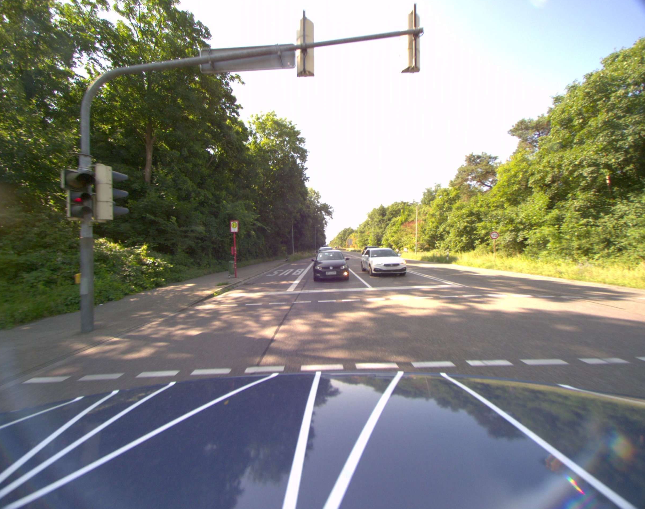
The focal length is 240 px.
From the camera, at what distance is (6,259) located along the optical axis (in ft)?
25.4

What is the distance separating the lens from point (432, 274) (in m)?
13.7

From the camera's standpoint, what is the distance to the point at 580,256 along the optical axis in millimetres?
16083

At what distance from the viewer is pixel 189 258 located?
53.1 ft

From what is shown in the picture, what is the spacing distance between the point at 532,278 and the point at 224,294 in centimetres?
1498

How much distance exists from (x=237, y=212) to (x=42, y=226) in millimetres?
10462

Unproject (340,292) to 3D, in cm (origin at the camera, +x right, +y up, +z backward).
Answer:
(64, -141, -909)

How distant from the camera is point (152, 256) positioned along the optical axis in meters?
12.0

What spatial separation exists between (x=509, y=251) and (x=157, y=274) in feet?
93.9

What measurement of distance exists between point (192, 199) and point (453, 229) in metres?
29.9

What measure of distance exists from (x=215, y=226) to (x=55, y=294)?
10.8 m

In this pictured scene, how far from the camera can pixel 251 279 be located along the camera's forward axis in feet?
43.7

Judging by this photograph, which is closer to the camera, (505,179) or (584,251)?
(584,251)

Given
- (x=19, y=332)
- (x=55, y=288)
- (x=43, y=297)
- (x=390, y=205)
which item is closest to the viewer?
(x=19, y=332)

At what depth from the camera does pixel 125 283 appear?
30.8 feet

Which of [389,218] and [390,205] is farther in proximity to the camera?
[390,205]

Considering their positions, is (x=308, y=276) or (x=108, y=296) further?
(x=308, y=276)

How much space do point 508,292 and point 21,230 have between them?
58.6 ft

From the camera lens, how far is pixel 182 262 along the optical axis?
554 inches

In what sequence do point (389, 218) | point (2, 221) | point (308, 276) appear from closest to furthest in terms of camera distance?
1. point (2, 221)
2. point (308, 276)
3. point (389, 218)

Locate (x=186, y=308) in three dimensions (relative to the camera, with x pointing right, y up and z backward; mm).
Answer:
(-4202, -1639, -7421)

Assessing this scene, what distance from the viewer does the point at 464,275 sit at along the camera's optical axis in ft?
44.5

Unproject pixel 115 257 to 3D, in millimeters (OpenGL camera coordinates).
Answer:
(-8414, -104, -9718)
